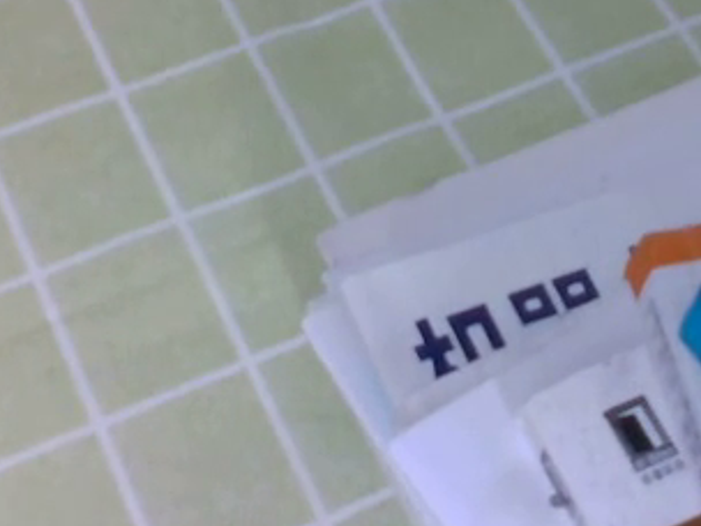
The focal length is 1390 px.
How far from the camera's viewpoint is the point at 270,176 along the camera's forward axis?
15.91 inches

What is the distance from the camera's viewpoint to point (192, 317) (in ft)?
1.258

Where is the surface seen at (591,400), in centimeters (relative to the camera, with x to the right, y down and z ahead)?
(3.9, 2.2, 22.5)

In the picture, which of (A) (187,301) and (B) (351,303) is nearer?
(B) (351,303)

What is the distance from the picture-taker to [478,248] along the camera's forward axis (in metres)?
0.275

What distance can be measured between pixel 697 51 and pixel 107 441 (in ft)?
0.681

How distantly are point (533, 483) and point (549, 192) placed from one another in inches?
4.00

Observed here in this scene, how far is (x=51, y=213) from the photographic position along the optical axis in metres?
0.401

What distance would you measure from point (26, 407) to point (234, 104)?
10.7 cm

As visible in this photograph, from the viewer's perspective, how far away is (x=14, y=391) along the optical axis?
0.376 meters

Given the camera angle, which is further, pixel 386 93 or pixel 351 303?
pixel 386 93

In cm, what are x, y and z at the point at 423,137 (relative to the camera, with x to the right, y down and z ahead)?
(2.1, -3.7, 40.8)

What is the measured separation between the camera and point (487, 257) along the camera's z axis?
274 millimetres

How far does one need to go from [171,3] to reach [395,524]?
181mm

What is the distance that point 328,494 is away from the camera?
1.172ft

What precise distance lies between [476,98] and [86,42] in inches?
4.66

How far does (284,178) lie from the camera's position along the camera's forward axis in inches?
15.89

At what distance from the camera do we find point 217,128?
0.413m

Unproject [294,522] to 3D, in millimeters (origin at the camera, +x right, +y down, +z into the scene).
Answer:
(-14, 66, 355)

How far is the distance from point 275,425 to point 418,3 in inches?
5.72
